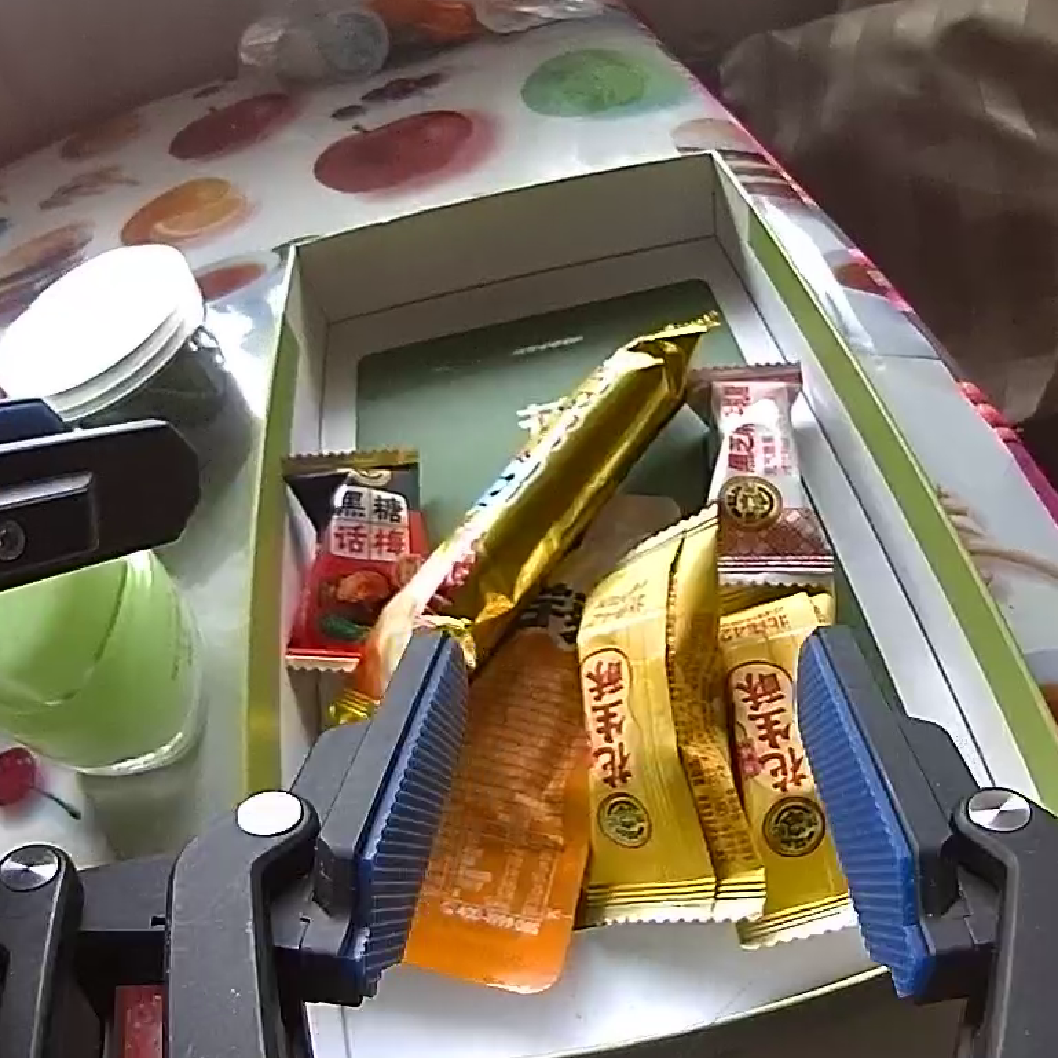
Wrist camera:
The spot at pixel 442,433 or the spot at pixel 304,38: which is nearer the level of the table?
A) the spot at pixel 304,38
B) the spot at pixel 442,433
B)
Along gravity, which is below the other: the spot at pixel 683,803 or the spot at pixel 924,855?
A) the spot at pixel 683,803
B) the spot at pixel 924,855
A)
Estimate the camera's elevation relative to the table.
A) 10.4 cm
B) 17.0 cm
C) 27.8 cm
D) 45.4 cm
B)
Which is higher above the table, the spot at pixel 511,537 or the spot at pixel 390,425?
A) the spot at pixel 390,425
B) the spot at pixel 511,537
B)
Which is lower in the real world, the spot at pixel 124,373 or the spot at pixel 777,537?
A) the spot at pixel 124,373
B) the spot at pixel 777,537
B)
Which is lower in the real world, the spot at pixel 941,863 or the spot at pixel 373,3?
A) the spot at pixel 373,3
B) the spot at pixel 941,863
A)
